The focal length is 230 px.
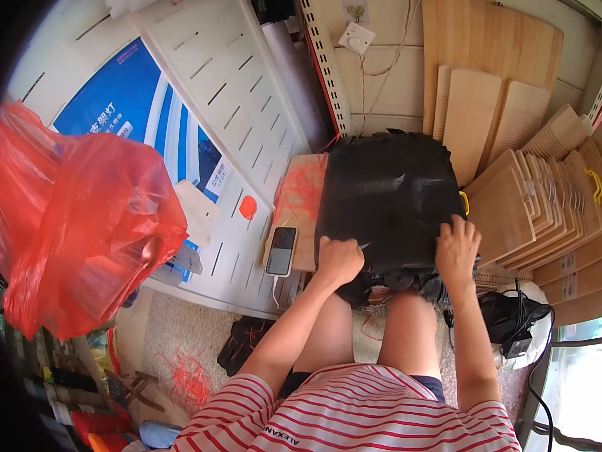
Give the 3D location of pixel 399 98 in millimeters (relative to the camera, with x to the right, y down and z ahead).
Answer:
(331, -450, 670)

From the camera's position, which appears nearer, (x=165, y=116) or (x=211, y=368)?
(x=165, y=116)

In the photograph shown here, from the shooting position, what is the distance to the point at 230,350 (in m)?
0.97

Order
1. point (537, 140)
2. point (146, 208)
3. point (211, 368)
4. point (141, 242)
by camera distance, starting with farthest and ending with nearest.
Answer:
1. point (211, 368)
2. point (537, 140)
3. point (141, 242)
4. point (146, 208)

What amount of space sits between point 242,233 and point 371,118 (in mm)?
597

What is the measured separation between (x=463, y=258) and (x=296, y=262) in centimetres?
42.0

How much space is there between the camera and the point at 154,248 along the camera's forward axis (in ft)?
1.05

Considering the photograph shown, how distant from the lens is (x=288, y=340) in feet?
1.21

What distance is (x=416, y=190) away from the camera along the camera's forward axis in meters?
0.53

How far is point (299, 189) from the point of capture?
0.76 m

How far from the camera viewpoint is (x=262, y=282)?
2.437ft

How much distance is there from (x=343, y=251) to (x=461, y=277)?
229mm

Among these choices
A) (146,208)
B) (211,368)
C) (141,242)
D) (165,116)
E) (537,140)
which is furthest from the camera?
(211,368)

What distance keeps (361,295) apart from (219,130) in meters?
0.51

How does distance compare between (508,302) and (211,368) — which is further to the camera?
(211,368)

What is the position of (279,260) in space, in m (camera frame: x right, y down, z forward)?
(-0.062, 0.095, 0.650)

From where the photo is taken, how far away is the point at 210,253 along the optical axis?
1.677 feet

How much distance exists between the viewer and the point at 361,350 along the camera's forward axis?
2.790ft

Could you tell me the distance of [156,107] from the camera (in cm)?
31.8

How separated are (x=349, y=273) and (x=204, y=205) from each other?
33.1cm

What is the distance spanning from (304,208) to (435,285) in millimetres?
433

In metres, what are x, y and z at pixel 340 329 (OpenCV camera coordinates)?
(0.084, 0.240, 0.495)

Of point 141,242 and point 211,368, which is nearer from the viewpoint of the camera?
point 141,242
